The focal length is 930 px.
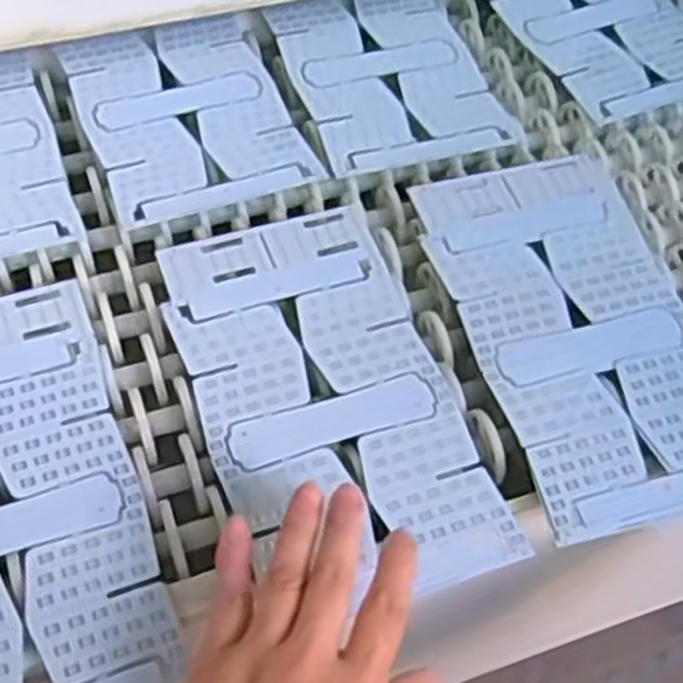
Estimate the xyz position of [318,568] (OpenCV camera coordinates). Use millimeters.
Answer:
(-9, 95, 383)

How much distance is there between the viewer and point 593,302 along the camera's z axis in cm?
53.4

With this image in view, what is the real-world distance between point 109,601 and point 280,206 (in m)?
0.28

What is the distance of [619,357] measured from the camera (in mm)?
510

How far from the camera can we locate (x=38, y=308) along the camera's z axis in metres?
0.52

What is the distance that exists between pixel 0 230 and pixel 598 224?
14.07 inches

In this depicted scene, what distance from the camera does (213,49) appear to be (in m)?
0.67

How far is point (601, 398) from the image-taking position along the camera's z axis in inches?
19.35

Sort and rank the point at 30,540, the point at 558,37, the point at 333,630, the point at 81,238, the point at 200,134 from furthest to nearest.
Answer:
1. the point at 558,37
2. the point at 200,134
3. the point at 81,238
4. the point at 30,540
5. the point at 333,630

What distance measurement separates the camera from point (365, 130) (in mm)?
621

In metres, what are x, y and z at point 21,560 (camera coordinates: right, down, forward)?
(-0.148, 0.102, 0.427)

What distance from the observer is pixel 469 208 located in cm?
57.5

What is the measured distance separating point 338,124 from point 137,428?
256 mm

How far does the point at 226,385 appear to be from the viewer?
0.49 m

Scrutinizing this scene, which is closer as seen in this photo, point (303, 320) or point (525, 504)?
point (525, 504)

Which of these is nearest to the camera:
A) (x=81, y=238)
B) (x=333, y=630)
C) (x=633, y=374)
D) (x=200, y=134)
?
(x=333, y=630)

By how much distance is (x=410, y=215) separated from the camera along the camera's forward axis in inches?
22.82

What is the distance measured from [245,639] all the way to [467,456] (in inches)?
6.23

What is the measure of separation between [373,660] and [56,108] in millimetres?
445

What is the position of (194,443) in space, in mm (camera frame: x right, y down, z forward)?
(-75, 52, 474)

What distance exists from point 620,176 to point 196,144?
0.28 m

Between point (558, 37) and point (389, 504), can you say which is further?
point (558, 37)

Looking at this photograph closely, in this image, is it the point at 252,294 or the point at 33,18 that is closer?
the point at 252,294
